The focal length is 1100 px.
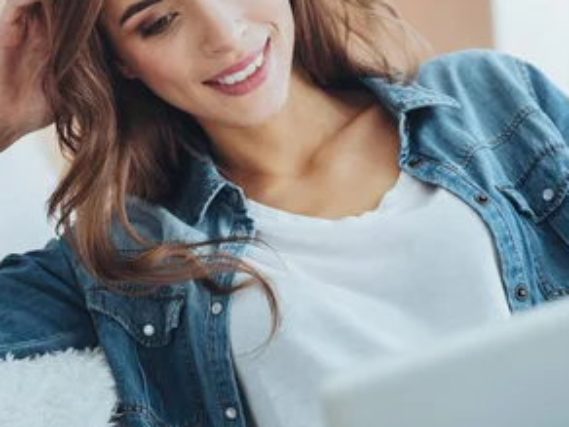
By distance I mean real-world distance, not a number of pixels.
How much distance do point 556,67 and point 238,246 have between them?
202 cm

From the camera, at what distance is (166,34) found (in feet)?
3.82

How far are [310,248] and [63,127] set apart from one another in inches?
13.7

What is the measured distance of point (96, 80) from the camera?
1206 mm

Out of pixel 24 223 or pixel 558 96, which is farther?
pixel 24 223

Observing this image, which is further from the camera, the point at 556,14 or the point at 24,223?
the point at 556,14

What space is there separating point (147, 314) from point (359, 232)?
0.76 ft

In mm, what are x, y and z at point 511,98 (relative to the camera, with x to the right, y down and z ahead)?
(263, -133, 1257)

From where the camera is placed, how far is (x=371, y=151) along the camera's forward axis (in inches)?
49.7

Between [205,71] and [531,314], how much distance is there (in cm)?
67

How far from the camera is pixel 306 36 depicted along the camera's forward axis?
132cm

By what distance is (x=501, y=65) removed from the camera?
4.22 ft

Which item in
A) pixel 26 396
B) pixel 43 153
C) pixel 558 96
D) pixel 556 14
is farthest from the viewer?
pixel 556 14

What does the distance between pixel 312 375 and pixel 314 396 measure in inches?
0.9

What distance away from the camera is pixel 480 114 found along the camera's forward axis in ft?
4.16

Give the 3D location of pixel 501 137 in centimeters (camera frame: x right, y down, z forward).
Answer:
(25, -9, 124)

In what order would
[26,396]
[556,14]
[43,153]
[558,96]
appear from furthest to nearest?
1. [556,14]
2. [43,153]
3. [558,96]
4. [26,396]

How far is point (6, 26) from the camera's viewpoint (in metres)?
1.25

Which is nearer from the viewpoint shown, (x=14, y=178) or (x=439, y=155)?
(x=439, y=155)

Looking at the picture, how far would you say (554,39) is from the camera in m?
2.96

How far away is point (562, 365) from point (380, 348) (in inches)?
20.1

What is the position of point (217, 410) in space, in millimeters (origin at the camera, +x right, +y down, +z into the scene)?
(-66, 195, 1103)

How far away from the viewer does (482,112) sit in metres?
1.27
